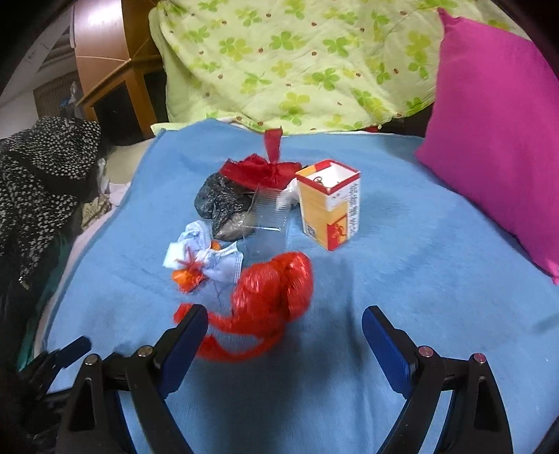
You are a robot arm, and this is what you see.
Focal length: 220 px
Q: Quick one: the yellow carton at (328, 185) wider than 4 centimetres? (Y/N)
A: Y
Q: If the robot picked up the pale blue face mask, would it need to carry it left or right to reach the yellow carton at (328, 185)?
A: Right
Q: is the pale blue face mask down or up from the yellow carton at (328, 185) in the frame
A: Down
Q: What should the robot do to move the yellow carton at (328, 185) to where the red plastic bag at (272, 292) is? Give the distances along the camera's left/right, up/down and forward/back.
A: Left 4.8 centimetres, then down 8.8 centimetres, then back 1.9 centimetres
